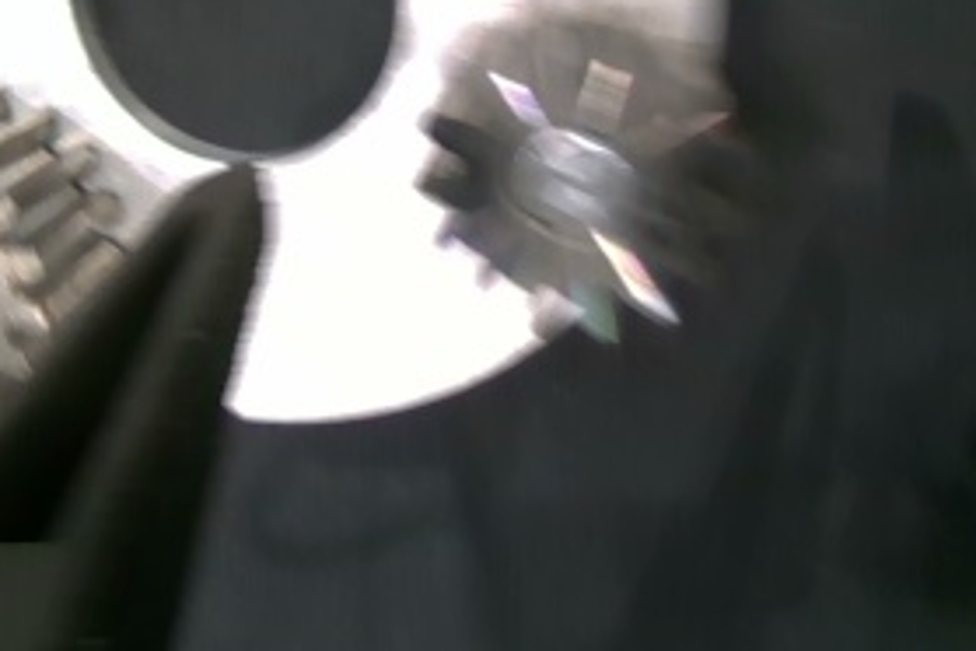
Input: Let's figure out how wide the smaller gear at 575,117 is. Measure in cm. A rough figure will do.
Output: 4 cm
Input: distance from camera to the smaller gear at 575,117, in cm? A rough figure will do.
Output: 15 cm
